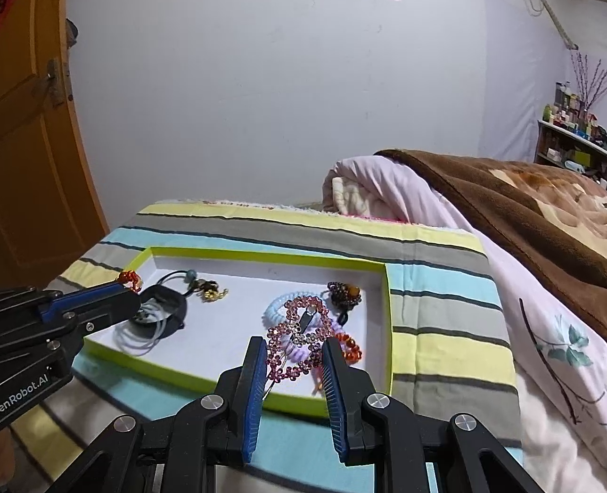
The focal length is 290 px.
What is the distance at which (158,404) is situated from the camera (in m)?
0.184

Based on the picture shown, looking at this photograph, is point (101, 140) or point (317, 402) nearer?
point (317, 402)

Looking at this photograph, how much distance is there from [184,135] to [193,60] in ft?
1.133

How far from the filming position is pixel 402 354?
223mm

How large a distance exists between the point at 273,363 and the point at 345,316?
14.3 cm

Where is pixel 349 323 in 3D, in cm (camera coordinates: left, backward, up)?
(-4.2, -25.5, -6.9)

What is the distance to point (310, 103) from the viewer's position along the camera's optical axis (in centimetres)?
119.1

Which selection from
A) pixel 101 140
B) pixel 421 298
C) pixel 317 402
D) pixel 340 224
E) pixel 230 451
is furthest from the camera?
pixel 101 140

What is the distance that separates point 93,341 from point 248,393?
0.204 metres

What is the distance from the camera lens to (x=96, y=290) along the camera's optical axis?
0.139 m

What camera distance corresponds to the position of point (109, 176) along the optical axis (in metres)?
1.129

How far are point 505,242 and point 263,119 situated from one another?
3.510 ft

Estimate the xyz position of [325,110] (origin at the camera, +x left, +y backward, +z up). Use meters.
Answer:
(-0.106, -1.221, 0.624)

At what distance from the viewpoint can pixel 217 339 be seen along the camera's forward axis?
0.241m

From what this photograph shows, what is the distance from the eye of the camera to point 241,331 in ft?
0.818

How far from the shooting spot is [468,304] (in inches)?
10.31

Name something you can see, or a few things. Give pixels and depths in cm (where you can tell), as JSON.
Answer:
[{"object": "wooden door", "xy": [11, 121]}, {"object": "pink quilt", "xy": [577, 367]}, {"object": "pink rhinestone hair clip", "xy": [296, 334], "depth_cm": 12.9}]

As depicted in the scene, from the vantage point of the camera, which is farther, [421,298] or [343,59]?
[343,59]
